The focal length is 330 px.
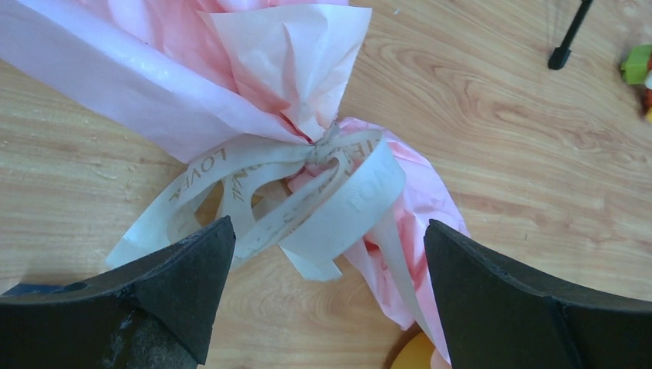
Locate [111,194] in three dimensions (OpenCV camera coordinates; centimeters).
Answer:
(-13.1, 0.4, 19.6)

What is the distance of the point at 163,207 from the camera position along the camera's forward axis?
20.5 cm

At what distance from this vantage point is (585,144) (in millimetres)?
387

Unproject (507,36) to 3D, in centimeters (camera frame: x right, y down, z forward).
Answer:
(17.5, -15.1, 32.8)

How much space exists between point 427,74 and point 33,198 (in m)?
0.29

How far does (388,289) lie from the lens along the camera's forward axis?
22.3 centimetres

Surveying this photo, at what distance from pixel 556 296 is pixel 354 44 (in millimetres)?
150

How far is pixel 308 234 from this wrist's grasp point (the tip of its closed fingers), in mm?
29

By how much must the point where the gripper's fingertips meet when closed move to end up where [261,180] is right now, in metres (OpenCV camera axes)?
(-0.036, -0.021, 0.026)

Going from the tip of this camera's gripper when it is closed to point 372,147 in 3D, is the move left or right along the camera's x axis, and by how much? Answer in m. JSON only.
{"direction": "right", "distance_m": 0.023}

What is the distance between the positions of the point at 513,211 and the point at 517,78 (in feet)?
0.45

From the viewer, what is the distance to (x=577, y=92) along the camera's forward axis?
0.38 metres

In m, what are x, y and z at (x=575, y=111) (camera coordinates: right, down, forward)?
(0.279, -0.088, 0.377)

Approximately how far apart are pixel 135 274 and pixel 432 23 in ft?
0.98

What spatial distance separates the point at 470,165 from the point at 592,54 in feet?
0.77

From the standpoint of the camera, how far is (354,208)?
0.559 ft

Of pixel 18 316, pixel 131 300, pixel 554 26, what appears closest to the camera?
pixel 18 316

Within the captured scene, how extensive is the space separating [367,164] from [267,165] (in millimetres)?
53

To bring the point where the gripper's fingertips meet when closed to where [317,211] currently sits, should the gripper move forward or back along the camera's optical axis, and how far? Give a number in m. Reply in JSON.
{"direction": "forward", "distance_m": 0.020}

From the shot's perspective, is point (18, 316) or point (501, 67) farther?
point (501, 67)

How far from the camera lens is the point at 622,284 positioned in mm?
426

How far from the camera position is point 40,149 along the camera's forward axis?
0.18 m

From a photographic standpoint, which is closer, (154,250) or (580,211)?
(154,250)

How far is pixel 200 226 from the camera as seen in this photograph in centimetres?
21.6

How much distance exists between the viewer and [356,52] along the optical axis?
18.4 cm

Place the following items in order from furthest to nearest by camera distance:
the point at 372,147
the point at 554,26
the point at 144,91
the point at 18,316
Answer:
the point at 554,26, the point at 372,147, the point at 144,91, the point at 18,316

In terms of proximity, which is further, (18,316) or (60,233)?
(60,233)
